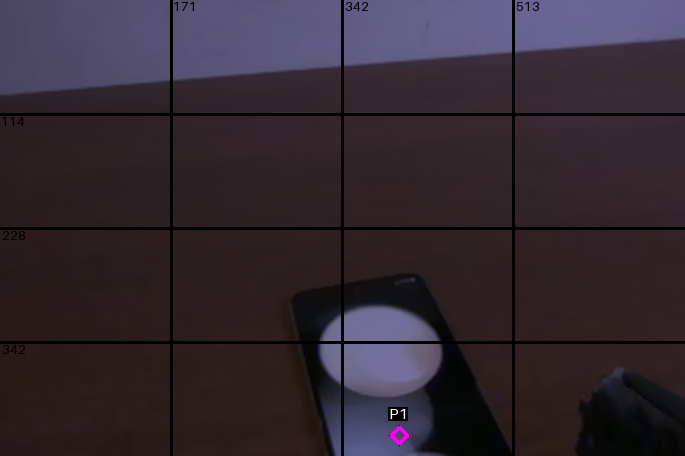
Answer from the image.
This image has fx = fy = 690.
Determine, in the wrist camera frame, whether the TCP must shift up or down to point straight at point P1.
Down
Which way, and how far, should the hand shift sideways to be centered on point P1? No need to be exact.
Right: 48mm
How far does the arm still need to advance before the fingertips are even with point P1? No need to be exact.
130mm
